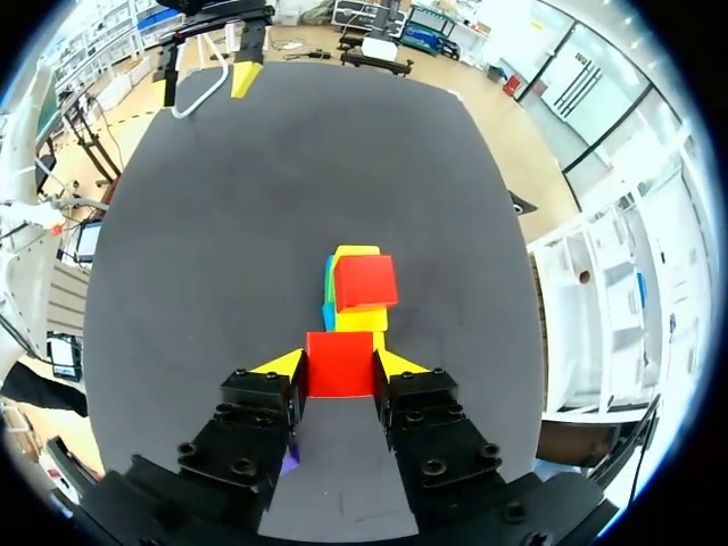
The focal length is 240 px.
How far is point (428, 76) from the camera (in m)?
1.881
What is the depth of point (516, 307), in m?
0.283
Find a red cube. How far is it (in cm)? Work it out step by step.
Position in the image: (365, 283)
Opposite edges: (363, 256), (367, 307)
Apparent size = sqrt((367 - 363)**2 + (307 - 256)**2) = 51 px
Real size ~ 2.8 cm
Distance from the camera = focal length * real size / apparent size = 240 * 2.8 / 51 = 13.2 cm
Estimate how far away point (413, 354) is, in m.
0.237
